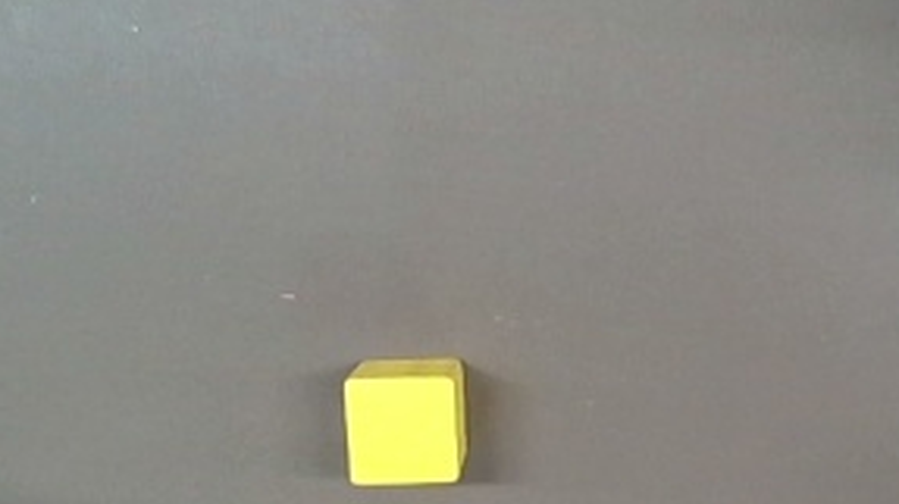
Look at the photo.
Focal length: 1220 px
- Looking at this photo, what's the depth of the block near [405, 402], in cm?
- 53.7 centimeters.
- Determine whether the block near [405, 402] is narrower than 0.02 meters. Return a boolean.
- False
